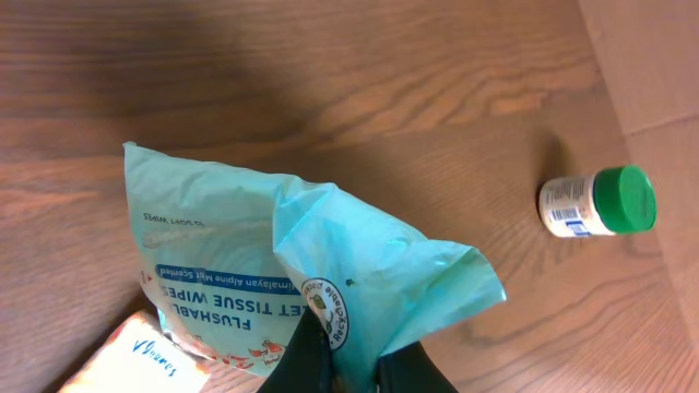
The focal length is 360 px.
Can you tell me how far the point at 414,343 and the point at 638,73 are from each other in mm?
617

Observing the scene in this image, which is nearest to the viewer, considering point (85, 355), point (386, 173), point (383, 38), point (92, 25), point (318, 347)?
point (318, 347)

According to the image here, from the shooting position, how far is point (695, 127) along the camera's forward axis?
1.500ft

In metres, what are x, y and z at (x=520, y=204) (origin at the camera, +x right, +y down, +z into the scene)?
(0.194, 0.011, 0.393)

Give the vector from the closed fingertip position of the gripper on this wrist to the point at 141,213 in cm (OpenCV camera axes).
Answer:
(-5.6, -3.0, 0.2)

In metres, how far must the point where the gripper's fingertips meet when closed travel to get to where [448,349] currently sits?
0.254

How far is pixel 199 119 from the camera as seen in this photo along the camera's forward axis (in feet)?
0.812

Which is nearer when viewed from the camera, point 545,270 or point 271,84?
point 271,84

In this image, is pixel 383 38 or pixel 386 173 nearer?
pixel 386 173

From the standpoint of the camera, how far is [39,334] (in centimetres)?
18.8

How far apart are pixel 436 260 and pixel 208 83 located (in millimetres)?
240

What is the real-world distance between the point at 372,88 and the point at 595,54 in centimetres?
42.9

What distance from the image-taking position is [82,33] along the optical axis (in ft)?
0.730

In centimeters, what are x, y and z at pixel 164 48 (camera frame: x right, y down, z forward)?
(-12.7, -10.2, 24.5)

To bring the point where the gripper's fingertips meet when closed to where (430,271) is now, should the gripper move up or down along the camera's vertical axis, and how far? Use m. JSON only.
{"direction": "up", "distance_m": 0.020}

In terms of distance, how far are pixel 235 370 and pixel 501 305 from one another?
10.12 inches

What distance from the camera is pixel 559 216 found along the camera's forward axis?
0.373m

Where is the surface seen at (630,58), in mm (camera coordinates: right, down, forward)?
(403, -194, 497)

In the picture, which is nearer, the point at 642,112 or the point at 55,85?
the point at 55,85

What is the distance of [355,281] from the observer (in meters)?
0.070

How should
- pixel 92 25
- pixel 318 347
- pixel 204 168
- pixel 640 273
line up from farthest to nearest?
pixel 640 273, pixel 92 25, pixel 204 168, pixel 318 347

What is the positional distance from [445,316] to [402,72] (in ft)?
1.045

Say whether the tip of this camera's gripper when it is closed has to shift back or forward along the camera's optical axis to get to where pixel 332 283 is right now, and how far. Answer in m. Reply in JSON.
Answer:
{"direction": "back", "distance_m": 0.024}

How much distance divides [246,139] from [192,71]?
6.0cm

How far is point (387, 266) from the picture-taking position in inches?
2.72

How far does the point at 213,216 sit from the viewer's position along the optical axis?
0.091 metres

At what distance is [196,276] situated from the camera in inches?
3.78
